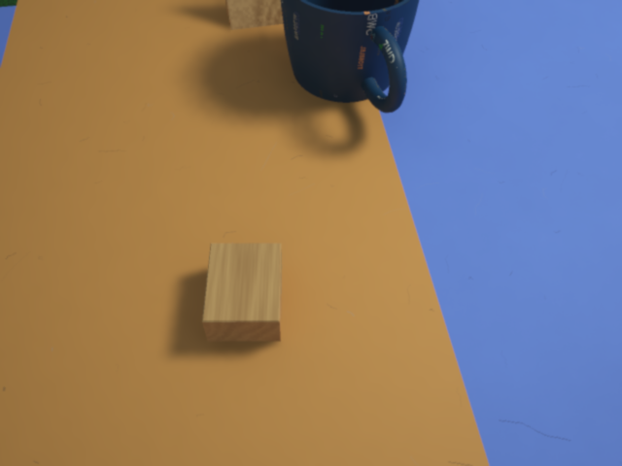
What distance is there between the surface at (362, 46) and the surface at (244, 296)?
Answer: 17 centimeters.
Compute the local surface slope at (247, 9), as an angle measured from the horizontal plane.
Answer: 62 degrees.
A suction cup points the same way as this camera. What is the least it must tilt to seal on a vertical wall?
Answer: 55 degrees.
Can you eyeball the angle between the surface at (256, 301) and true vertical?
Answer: 90 degrees.
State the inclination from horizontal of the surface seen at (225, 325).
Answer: 88 degrees.
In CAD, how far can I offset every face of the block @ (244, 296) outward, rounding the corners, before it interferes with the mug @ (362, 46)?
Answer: 11 centimeters.
